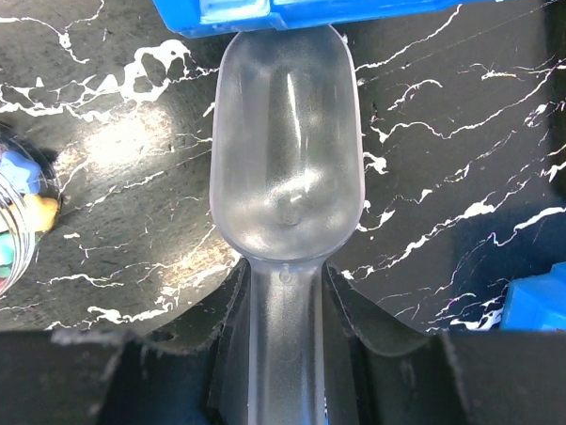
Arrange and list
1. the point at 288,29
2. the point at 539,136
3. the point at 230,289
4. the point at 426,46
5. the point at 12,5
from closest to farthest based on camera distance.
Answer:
the point at 230,289, the point at 288,29, the point at 12,5, the point at 426,46, the point at 539,136

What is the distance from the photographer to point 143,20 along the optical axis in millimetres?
193

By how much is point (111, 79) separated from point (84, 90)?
16mm

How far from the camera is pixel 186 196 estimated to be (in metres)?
0.23

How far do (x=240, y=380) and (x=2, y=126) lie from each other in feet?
0.64

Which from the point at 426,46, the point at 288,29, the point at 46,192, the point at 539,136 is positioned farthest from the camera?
the point at 539,136

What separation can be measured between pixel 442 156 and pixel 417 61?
6.9 centimetres

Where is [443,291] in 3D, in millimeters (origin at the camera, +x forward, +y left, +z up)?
(312, -138, -69)

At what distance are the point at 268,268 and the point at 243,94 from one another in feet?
0.21

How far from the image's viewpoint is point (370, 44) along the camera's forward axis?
222mm

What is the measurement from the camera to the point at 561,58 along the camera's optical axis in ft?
0.83

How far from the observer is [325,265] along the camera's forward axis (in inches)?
5.31

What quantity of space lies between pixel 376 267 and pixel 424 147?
3.83 inches

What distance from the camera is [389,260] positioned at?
0.940ft

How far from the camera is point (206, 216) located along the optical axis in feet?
0.79

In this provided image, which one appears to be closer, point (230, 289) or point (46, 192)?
point (230, 289)

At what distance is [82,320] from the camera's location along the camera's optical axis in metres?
0.25

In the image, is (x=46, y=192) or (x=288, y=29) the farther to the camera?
(x=46, y=192)

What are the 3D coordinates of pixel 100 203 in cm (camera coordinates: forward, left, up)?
(22.3, 11.0, 0.5)

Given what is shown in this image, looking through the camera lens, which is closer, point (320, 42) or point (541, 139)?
point (320, 42)

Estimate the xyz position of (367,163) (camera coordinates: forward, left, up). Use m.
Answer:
(0.251, -0.057, 0.034)

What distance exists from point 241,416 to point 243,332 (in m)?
0.02

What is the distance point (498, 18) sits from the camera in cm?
23.3
